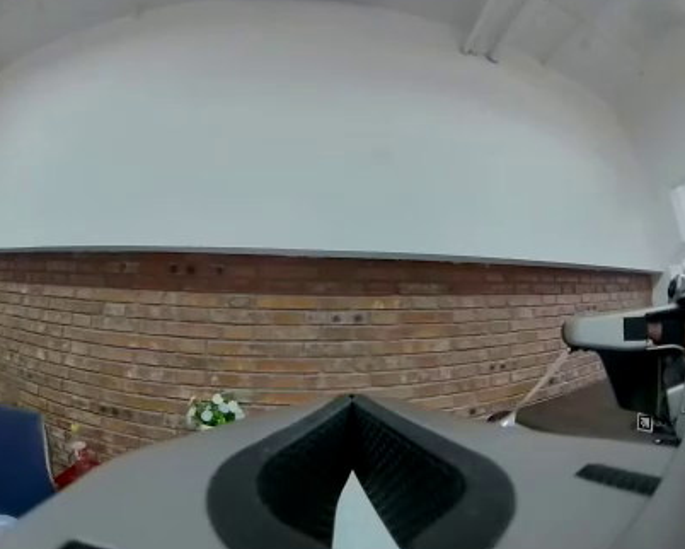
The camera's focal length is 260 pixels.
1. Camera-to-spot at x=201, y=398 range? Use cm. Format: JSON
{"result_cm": 82.0}
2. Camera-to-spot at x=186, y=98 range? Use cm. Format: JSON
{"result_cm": 87.1}
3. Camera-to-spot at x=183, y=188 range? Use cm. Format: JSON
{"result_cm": 80.8}
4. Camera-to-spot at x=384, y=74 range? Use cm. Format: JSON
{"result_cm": 103.1}
